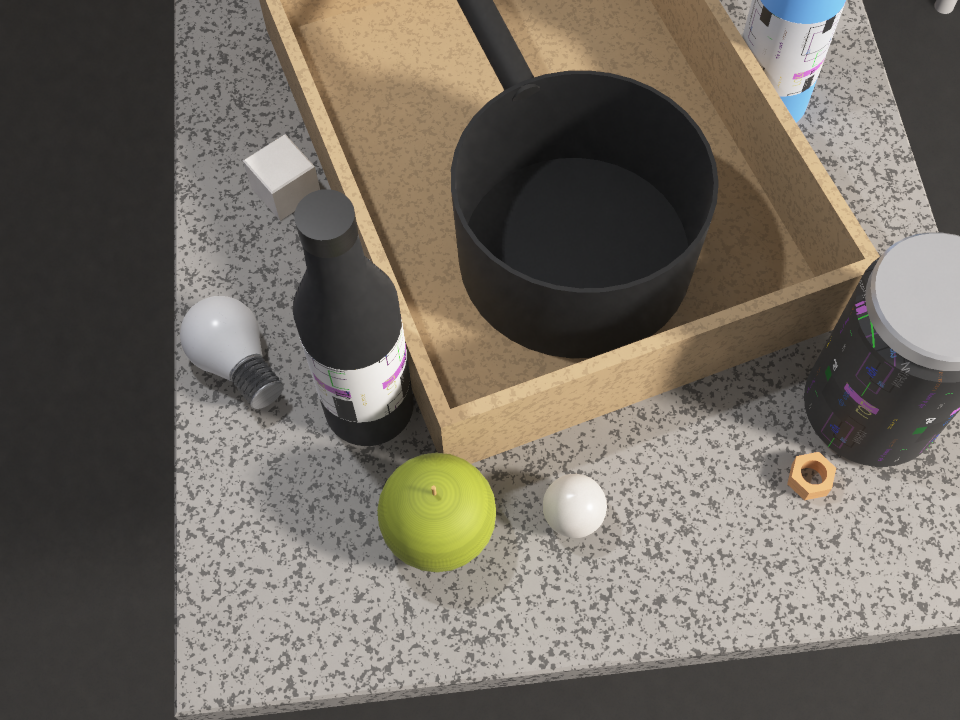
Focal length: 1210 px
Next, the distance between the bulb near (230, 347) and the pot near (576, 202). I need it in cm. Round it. 27 cm
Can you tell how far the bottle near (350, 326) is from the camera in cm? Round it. 66 cm
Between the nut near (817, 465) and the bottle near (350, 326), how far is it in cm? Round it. 32 cm
